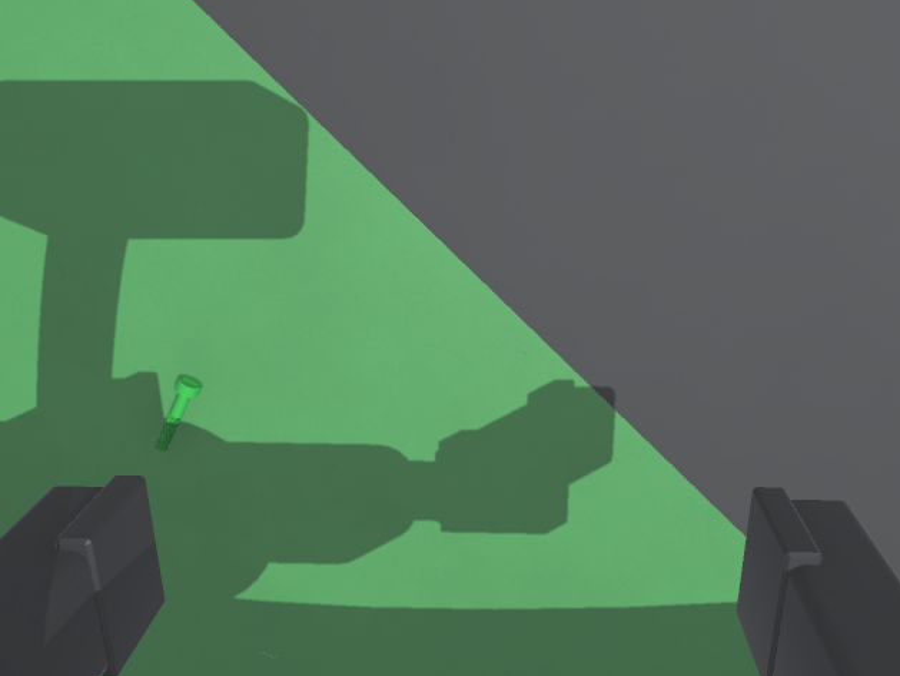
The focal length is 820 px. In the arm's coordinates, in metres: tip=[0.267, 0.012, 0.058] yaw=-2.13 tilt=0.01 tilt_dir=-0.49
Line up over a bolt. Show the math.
Bolt: pixel (185, 394)
Where the gripper would land: (476, 365)
Error right in the image ≈ -0.067 m
Error up in the image ≈ -0.006 m
Image right, in the arm's axes = (cos(yaw), sin(yaw)) = (cos(-2.13), sin(-2.13)) = (-0.531, -0.848)
Image up, in the arm's axes = (-sin(yaw), cos(yaw)) = (0.848, -0.531)
Move = error right · image right + error up · image up = -0.067 · (-0.531, -0.848) + (-0.006) · (0.848, -0.531) = (0.030, 0.060) m
Target = tip + move = (0.267, 0.012) + (0.030, 0.060) = (0.297, 0.072) m
Length of the move = √(0.030² + 0.060²) = 0.067 m
Lined up before the move (within 0.02 m)? 0.067 ≥ 0.02, so no
